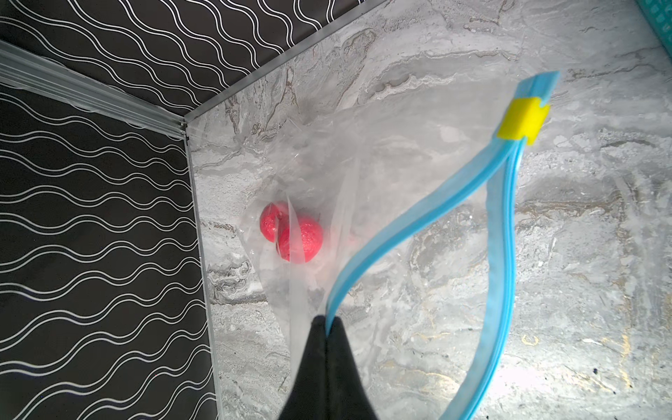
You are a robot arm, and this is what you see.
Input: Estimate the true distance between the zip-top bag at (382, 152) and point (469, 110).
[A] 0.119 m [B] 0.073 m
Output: [A]
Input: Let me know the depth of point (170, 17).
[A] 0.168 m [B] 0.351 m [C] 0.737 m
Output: [B]
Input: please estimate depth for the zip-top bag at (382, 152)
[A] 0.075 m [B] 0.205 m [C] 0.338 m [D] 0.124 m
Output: [C]
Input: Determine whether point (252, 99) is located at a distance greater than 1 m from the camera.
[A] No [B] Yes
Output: [A]
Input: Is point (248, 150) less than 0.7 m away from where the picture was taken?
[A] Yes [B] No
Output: [A]
